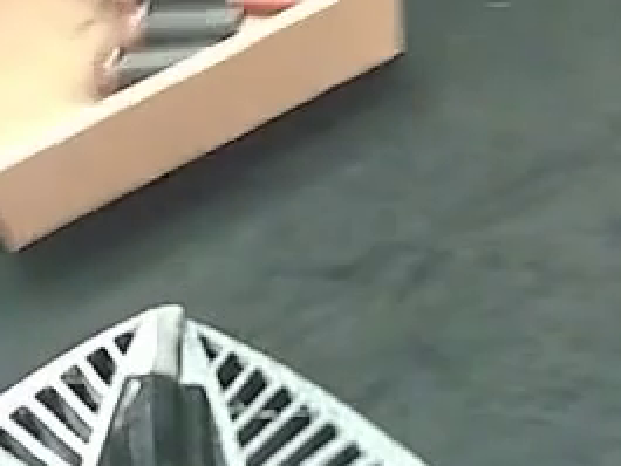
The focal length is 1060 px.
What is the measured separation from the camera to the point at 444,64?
1.209ft

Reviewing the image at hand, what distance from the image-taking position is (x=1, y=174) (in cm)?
31.2

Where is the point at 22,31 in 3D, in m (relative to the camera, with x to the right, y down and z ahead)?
(-0.107, -0.075, 0.389)

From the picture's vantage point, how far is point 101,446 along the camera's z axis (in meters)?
0.106

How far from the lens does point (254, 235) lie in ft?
1.091

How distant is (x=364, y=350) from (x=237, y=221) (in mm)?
60

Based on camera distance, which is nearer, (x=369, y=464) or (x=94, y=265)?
(x=369, y=464)

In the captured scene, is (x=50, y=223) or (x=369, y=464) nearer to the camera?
(x=369, y=464)

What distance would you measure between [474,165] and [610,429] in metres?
0.094

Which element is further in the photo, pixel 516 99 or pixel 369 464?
pixel 516 99

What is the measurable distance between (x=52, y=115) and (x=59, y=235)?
5.0 cm

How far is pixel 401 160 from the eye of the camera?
0.346 m

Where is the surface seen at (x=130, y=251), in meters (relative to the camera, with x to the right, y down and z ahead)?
(-0.056, 0.006, 0.330)

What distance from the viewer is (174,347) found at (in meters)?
0.123

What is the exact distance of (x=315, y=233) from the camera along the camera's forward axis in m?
0.332

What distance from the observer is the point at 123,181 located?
33.9cm

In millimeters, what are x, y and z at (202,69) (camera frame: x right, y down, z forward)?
(-33, -51, 326)

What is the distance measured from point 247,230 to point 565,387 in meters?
0.104

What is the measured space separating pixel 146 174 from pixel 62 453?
242 millimetres

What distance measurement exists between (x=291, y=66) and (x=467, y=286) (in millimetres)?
92

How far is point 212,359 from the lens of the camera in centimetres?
12.3
